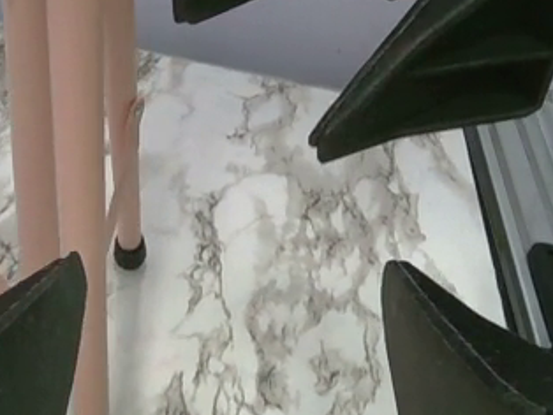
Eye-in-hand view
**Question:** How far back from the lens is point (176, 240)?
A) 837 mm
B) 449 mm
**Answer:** B

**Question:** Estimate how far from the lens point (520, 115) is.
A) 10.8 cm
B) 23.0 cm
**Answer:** B

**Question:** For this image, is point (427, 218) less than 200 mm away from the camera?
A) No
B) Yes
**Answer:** A

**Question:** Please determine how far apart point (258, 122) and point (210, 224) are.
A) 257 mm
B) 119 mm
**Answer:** B

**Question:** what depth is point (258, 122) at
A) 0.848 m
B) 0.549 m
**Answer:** B

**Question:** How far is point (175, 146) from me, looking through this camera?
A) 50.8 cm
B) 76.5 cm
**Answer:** A

